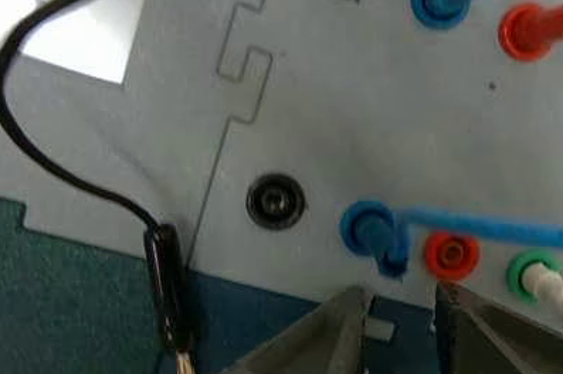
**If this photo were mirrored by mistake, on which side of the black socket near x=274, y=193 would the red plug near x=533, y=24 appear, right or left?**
Left.

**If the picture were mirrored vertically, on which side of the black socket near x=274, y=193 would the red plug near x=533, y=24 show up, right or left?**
Right.

